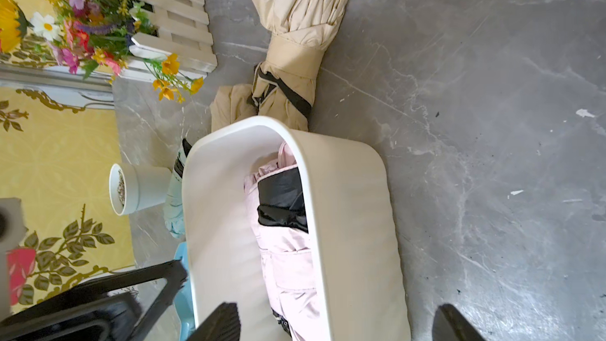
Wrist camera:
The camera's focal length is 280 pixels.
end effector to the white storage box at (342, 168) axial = 121 mm.
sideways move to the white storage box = 8 mm to the right.
